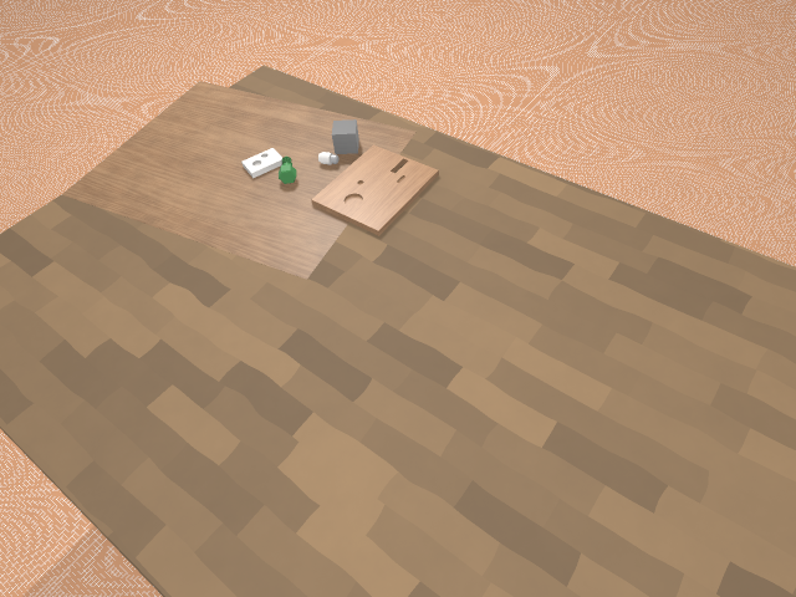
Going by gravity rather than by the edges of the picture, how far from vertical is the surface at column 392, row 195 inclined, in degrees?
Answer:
90
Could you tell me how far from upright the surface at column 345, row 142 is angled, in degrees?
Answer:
0
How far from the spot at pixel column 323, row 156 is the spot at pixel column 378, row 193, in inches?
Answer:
6.1
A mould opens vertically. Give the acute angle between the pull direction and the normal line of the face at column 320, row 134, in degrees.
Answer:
0
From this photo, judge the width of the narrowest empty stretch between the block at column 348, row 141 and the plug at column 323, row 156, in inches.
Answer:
0.7
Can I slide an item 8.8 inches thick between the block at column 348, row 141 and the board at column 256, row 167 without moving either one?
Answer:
Nope.
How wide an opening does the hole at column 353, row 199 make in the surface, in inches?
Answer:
1.4
